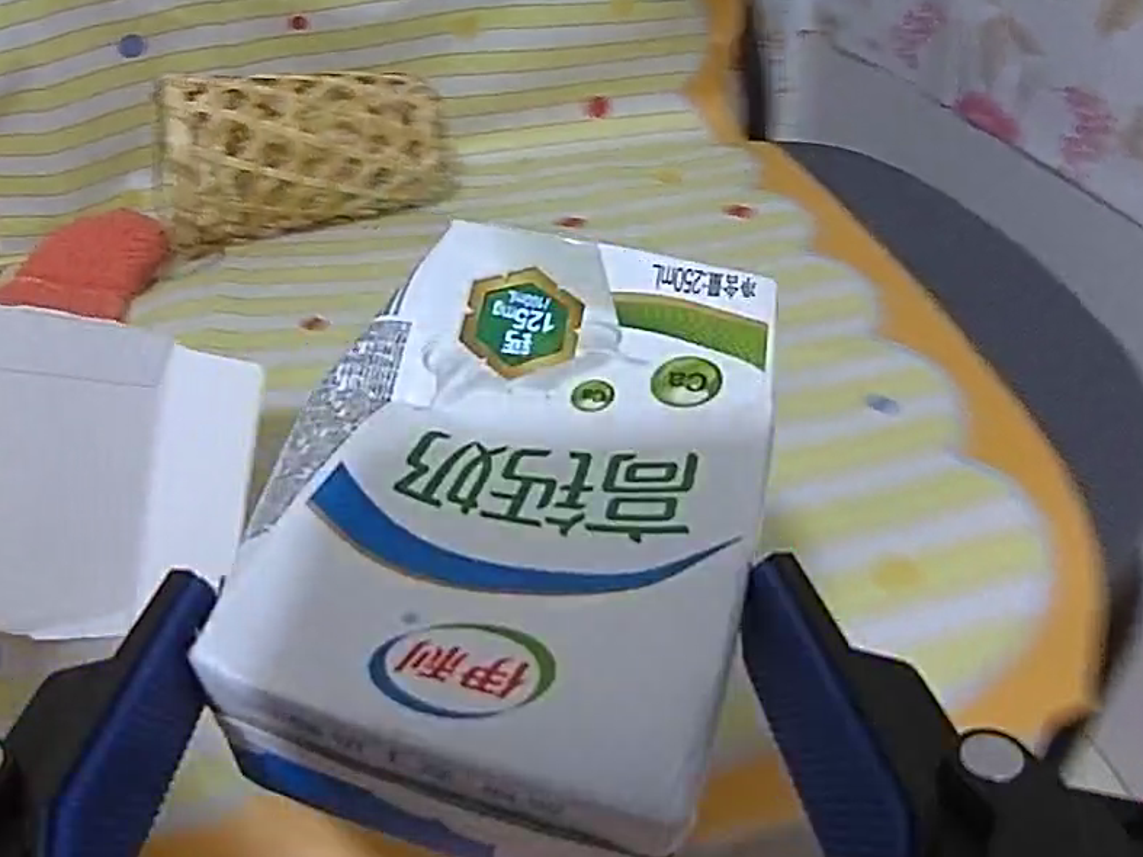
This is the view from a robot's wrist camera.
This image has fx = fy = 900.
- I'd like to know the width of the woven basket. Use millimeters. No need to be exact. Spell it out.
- Seventy-four millimetres.
